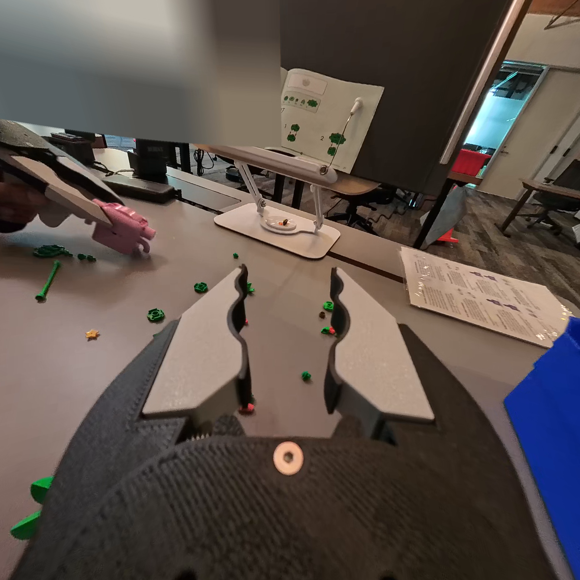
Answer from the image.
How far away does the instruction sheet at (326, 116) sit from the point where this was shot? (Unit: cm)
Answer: 31.5
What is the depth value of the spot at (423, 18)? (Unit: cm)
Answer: 26.9
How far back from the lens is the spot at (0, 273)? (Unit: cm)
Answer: 26.6
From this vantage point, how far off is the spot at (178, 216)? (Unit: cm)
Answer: 45.8
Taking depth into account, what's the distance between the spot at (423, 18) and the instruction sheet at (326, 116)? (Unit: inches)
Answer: 5.2
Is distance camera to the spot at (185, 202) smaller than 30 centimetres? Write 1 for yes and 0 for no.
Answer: 0
